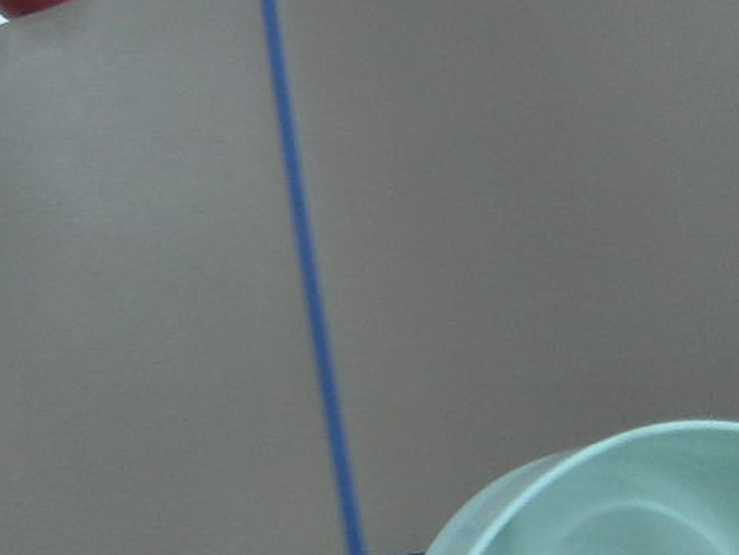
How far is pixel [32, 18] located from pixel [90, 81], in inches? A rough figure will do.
Roughly 3 inches.
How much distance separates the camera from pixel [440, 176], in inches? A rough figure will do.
It's about 17 inches away.
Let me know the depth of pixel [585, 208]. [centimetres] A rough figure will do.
Roughly 41 centimetres from the viewpoint.
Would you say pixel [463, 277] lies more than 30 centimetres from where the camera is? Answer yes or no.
yes
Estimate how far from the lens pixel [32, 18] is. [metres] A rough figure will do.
Close to 0.53 metres.
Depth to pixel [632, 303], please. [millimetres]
It's about 388 millimetres away.
